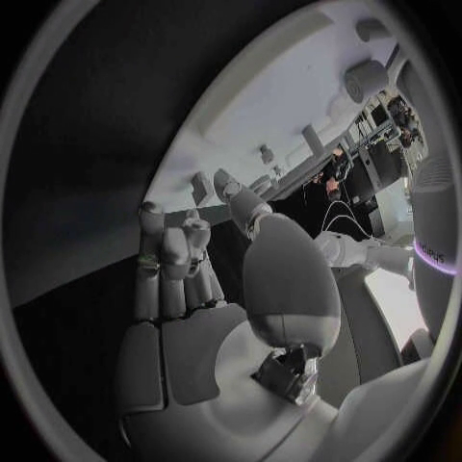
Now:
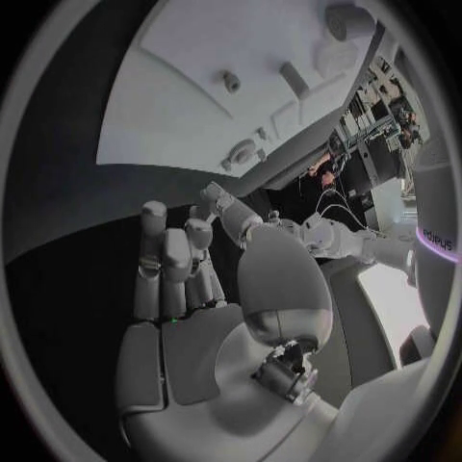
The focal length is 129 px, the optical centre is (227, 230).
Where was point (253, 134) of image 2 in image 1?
[269, 171]
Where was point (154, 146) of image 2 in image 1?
[190, 198]
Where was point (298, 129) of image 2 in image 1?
[307, 157]
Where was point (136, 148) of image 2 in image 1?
[175, 202]
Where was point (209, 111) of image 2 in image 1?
[239, 166]
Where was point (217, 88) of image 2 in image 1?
[251, 156]
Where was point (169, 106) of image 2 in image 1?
[209, 170]
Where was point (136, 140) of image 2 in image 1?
[176, 196]
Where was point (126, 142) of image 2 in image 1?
[168, 199]
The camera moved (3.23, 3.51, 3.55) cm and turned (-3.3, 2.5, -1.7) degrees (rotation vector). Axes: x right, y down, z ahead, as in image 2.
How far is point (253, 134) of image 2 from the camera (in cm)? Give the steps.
In image 1: (269, 171)
Lens distortion: too large to triangulate
Depth by eye ~ 22.2 cm
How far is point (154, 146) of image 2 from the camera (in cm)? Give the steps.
In image 1: (190, 198)
Lens distortion: too large to triangulate
Depth by eye ~ 12.9 cm
